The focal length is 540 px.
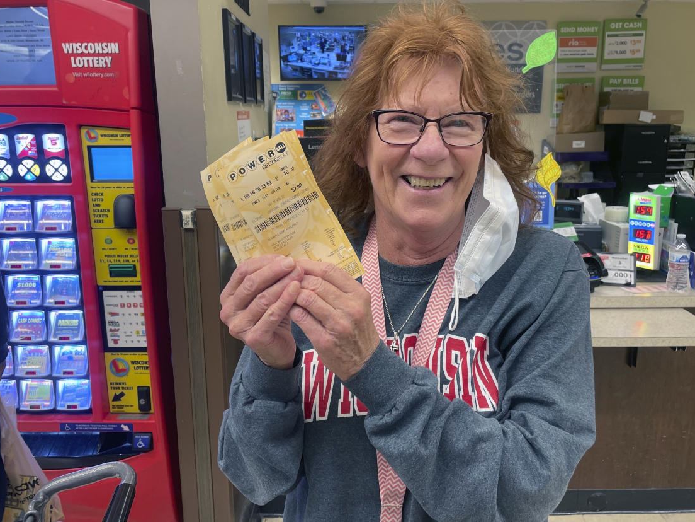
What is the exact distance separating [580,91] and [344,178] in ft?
22.4

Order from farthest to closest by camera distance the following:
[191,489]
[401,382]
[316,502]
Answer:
[191,489]
[316,502]
[401,382]

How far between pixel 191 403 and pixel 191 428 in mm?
105

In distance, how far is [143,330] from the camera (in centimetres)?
211

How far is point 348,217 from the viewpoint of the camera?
127 centimetres

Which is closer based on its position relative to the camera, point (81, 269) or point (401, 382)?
point (401, 382)

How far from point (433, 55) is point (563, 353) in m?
0.59

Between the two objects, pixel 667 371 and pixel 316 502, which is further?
pixel 667 371

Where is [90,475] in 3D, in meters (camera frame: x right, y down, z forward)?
(-0.65, 0.54, 1.36)

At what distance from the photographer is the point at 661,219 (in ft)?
9.11

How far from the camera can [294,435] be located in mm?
1004

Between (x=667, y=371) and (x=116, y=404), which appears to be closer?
(x=116, y=404)

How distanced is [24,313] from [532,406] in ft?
6.52

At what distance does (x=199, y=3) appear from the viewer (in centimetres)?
186

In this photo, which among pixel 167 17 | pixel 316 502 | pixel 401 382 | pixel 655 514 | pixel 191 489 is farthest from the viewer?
pixel 655 514

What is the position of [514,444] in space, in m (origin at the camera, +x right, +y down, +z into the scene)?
(0.27, 0.30, 0.88)

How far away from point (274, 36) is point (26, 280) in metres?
6.25

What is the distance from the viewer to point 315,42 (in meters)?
7.07

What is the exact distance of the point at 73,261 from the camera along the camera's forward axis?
6.69ft

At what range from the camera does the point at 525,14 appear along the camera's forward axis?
738cm

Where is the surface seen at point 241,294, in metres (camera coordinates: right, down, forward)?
(-0.17, 0.06, 0.88)

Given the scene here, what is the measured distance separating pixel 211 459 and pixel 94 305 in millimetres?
780

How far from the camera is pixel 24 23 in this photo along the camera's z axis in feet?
6.37
